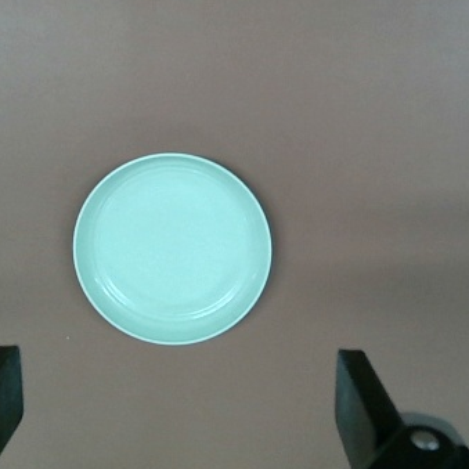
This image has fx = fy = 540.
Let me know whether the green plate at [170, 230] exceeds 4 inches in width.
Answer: Yes
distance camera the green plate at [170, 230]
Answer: Approx. 55.2 centimeters
